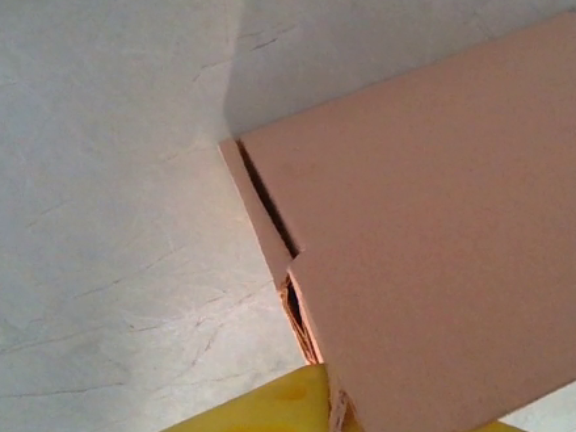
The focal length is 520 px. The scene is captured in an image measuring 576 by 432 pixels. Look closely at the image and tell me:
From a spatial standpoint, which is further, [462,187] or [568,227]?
[462,187]

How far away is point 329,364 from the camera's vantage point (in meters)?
0.080

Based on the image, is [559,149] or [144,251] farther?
[144,251]

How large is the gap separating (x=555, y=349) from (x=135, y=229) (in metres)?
0.154

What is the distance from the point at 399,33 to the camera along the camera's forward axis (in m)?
0.185

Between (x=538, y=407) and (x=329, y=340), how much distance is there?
23.9 cm

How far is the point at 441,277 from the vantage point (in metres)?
0.086

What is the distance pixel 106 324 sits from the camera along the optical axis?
0.202 m

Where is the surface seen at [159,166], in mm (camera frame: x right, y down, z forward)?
(-45, -18, 185)

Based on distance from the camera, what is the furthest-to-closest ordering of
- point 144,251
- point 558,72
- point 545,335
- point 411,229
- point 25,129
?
point 144,251 > point 25,129 > point 558,72 > point 411,229 > point 545,335

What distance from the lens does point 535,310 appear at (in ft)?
0.245

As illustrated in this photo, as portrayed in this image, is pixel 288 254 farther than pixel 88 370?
No

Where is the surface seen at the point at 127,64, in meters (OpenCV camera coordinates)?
(-0.052, -0.050, 0.172)

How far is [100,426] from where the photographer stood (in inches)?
8.55

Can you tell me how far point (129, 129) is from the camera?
0.588ft

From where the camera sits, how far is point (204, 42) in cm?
17.4

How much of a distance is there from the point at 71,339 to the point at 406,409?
0.164m

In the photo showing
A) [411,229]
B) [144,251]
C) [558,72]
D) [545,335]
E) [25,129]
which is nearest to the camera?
[545,335]

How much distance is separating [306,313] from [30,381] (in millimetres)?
158

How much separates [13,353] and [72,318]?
25 millimetres

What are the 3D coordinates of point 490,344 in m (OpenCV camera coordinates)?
(0.029, 0.019, 0.072)

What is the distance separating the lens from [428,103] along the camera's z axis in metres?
0.153
